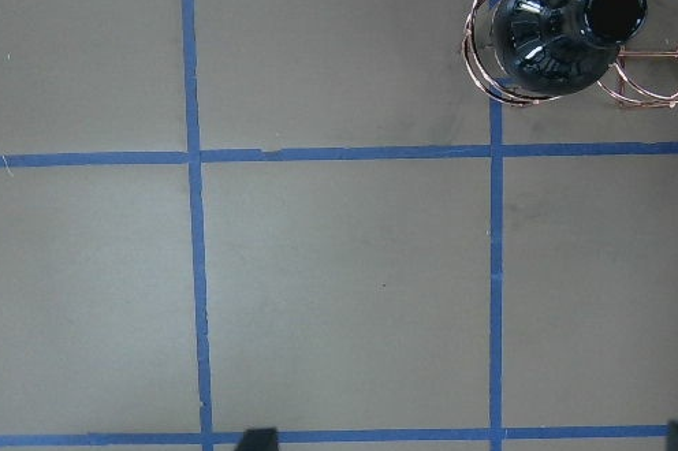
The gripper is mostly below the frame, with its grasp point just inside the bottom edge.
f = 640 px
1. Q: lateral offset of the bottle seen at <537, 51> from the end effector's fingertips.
Estimate: 1.9 inches to the right.
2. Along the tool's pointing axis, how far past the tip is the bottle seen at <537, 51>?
7.5 inches forward.
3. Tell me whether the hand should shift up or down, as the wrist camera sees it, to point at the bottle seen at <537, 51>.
Camera frame says up.
